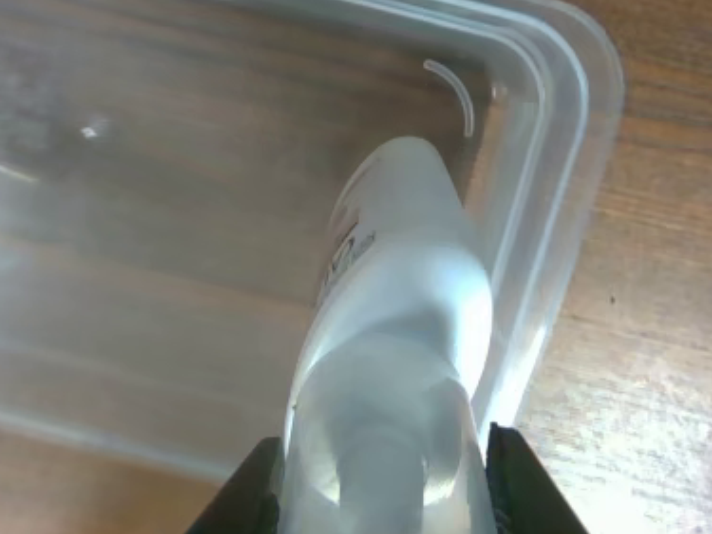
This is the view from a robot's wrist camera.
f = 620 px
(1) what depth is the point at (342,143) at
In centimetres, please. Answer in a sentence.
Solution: The distance between the lens and the point at (342,143) is 23.4 centimetres.
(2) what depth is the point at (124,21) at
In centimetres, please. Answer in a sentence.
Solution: The distance between the lens and the point at (124,21) is 22.7 centimetres.
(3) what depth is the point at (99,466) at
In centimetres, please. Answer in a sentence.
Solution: The distance between the lens and the point at (99,466) is 29.4 centimetres.
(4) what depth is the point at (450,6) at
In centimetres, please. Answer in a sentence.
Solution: The distance between the lens and the point at (450,6) is 21.6 centimetres.
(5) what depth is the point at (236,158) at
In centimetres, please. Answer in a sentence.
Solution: The distance between the lens and the point at (236,158) is 24.0 centimetres.
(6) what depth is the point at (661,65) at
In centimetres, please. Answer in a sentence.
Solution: The distance between the lens and the point at (661,65) is 21.6 centimetres.
